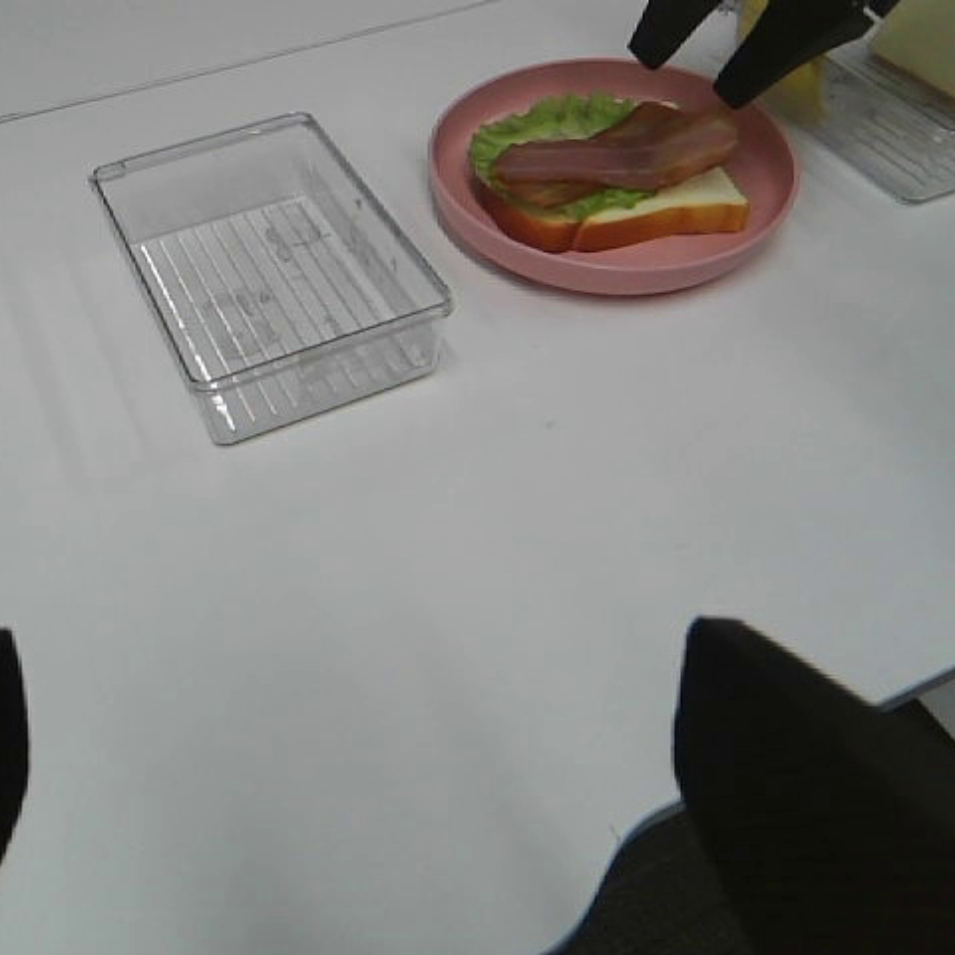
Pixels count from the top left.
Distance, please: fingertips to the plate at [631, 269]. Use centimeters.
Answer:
43.8 cm
